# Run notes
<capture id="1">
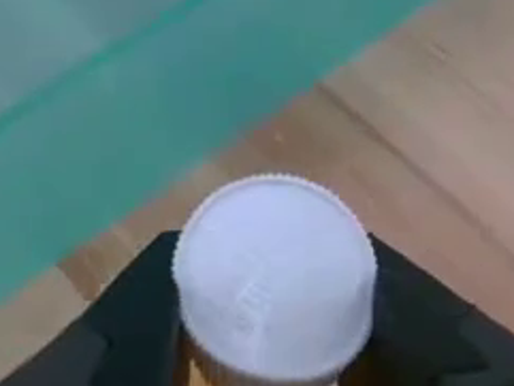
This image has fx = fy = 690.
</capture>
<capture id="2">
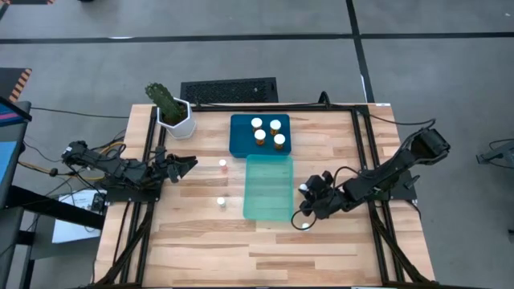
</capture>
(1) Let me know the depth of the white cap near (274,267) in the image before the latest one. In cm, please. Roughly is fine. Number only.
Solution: 8
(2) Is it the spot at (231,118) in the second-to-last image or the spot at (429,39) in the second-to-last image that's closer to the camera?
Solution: spot at (231,118) in the second-to-last image
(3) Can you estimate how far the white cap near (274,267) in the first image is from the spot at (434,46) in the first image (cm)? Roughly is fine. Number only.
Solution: 14
